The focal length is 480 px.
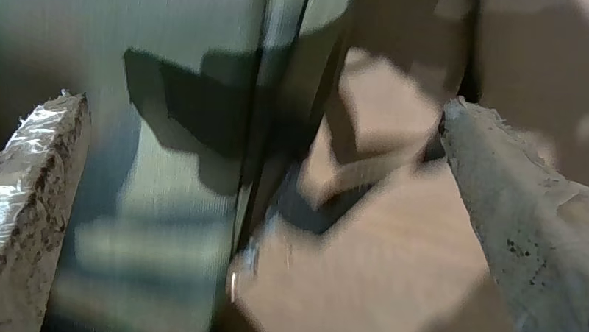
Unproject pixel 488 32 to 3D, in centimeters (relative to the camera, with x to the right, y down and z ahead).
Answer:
(11.6, -8.1, 30.1)

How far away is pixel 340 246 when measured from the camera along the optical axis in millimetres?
437

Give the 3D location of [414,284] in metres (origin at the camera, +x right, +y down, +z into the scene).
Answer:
(0.105, 0.106, 0.452)

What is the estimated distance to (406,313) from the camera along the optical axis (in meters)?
0.481

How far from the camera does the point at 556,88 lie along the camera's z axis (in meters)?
0.318

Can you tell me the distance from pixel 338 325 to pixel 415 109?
10.64 inches

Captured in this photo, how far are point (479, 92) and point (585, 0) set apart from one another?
74 mm

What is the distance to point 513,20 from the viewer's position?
296mm

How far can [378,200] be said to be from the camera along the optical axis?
1.299 ft

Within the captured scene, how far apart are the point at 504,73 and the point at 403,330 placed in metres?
0.287

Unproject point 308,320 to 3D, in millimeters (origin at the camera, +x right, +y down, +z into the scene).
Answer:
(13, 163, 515)

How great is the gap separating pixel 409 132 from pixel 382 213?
8.3 centimetres

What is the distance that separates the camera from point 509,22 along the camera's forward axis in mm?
296

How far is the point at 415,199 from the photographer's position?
0.390 meters

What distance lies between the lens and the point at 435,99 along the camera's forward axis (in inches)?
13.10

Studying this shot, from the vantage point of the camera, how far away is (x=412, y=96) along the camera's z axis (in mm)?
333
